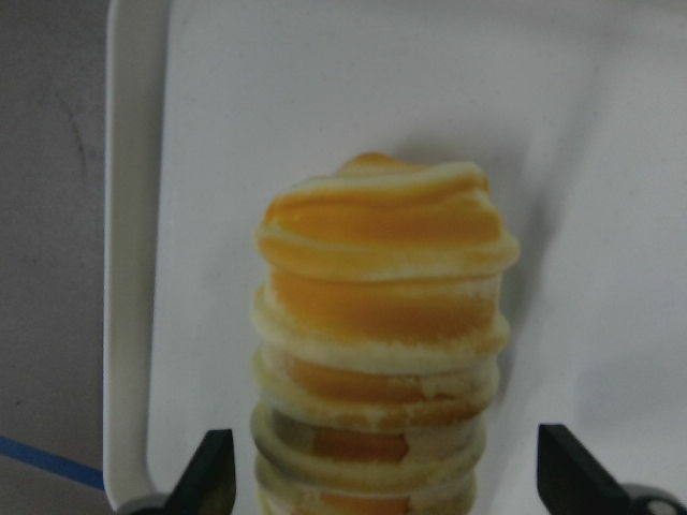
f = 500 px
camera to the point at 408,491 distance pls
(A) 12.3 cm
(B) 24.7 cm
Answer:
(A)
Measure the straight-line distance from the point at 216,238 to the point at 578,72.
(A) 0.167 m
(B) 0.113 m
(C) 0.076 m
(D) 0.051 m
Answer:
(B)
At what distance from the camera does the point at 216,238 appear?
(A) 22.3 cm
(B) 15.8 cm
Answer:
(B)
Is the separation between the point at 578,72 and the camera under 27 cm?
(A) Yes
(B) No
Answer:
(A)
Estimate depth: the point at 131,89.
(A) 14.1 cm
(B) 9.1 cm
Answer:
(A)
